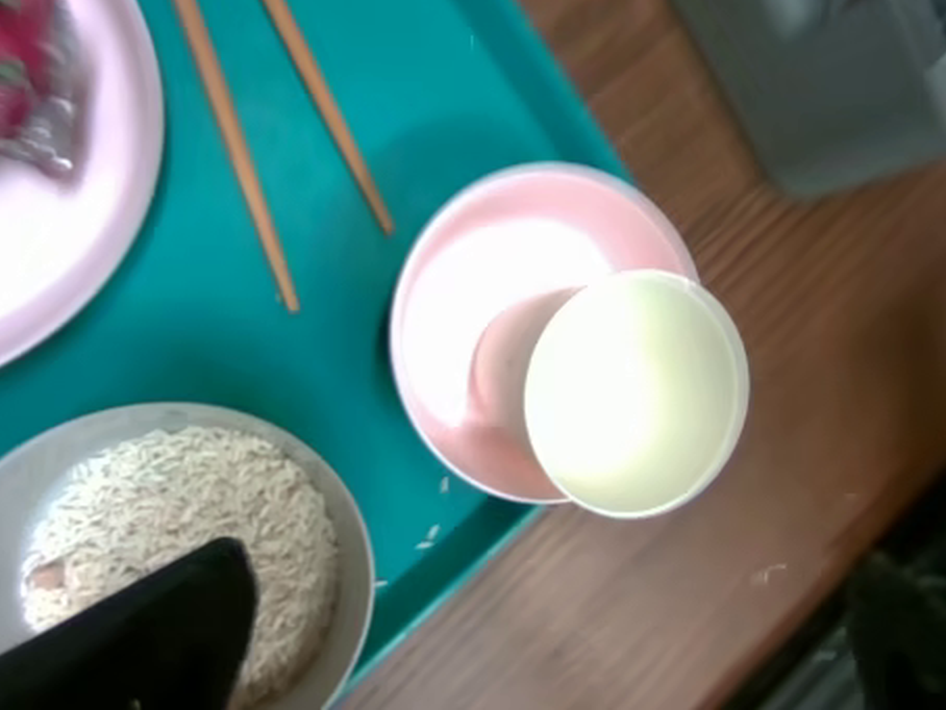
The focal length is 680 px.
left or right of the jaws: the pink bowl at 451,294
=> Relative to the end effector, the pink bowl at 451,294 falls on the left.
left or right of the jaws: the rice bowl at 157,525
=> Relative to the end effector, the rice bowl at 157,525 falls on the left.
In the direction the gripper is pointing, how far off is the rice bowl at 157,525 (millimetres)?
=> Measured along the approach axis, the fingertips are short of the rice bowl at 157,525 by 104 mm.
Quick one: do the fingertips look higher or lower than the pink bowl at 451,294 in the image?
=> In the image, the fingertips appear lower than the pink bowl at 451,294.
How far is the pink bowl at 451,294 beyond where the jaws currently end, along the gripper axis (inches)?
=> Only counting the approach direction, the pink bowl at 451,294 is forward of the fingertip plane by 6 in.
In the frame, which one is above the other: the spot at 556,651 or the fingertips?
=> In the frame, the fingertips are above the spot at 556,651.
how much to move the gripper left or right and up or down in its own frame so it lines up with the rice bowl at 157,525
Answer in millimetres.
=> To center the rice bowl at 157,525 on the tool axis, the gripper moves 134 mm left and 84 mm down.
